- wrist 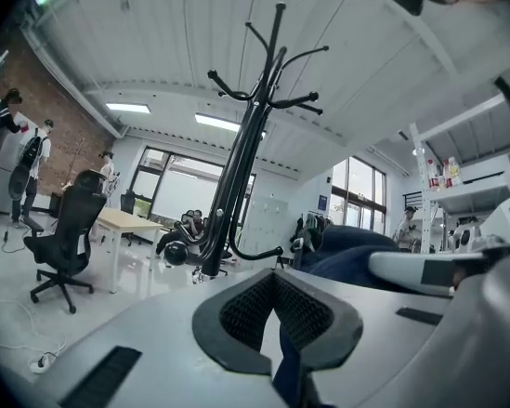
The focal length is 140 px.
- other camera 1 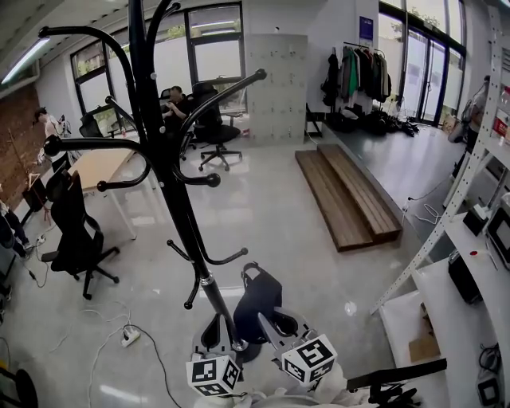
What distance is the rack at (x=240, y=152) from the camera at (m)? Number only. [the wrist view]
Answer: 0.25
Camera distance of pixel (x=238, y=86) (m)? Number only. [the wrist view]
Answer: 1.66
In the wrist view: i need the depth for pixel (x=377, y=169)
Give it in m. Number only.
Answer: 4.51
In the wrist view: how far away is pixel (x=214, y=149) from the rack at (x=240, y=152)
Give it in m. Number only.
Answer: 3.81
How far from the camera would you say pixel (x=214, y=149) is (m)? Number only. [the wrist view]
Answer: 3.63
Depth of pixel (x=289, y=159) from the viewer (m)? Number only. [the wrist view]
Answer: 3.30
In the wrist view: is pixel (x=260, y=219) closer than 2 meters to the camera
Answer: Nope
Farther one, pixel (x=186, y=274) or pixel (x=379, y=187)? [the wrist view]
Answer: pixel (x=379, y=187)
